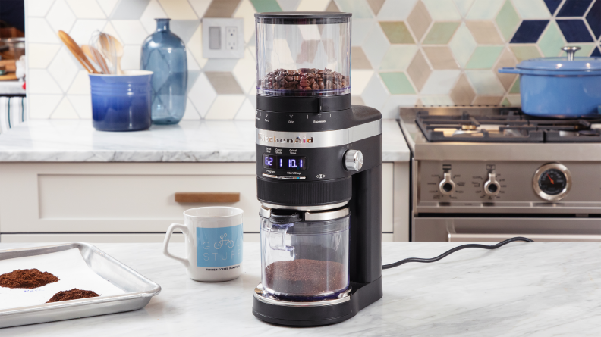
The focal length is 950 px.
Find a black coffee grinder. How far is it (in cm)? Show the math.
Position in the image: (314, 173)
Endpoints: (305, 12), (323, 323)
Apparent size = sqrt((323 - 305)^2 + (323 - 12)^2) = 312 px
True size ≈ 38.1 cm
Depth = focal length * true size / apparent size = 950 * 38.1 / 312 = 116.0 cm
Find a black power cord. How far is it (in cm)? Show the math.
Position in the image: (454, 250)
Endpoints: (382, 266), (533, 241)
Apparent size = sqrt((533 - 382)^2 + (266 - 241)^2) = 153 px
True size ≈ 23.2 cm
Depth = focal length * true size / apparent size = 950 * 23.2 / 153 = 144.1 cm
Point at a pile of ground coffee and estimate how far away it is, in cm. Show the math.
Position in the image: (306, 276)
Endpoints: (265, 276), (347, 276)
Apparent size = 347 - 265 = 82 px
True size ≈ 10.1 cm
Depth = focal length * true size / apparent size = 950 * 10.1 / 82 = 117.0 cm
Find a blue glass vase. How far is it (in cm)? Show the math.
Position in the image: (166, 73)
Endpoints: (161, 19), (171, 123)
Apparent size = sqrt((171 - 161)^2 + (123 - 19)^2) = 104 px
True size ≈ 27.6 cm
Depth = focal length * true size / apparent size = 950 * 27.6 / 104 = 252.1 cm
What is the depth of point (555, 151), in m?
2.04
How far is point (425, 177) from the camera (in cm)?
207.0
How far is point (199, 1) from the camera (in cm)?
259.4
